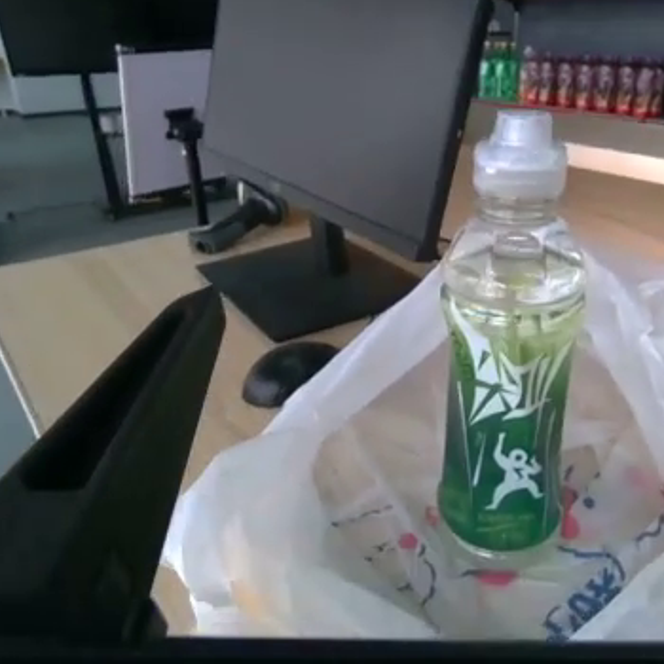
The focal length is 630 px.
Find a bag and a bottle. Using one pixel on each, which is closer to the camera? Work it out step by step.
Bag: pixel (308, 553), depth ≈ 31.8 cm
Bottle: pixel (515, 262), depth ≈ 25.7 cm
Comparison: 25.7 < 31.8
Closer to the camera: bottle
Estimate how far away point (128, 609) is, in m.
0.08
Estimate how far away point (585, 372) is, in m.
0.40
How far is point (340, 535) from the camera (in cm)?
35.0
